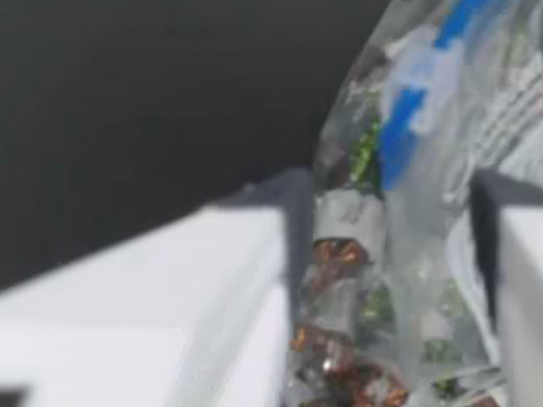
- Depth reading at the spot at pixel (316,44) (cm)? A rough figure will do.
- 35cm
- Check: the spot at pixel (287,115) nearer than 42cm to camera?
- yes
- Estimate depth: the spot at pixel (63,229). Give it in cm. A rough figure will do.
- 30cm
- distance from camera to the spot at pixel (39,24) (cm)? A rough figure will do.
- 34cm
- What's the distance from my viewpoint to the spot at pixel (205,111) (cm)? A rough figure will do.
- 33cm
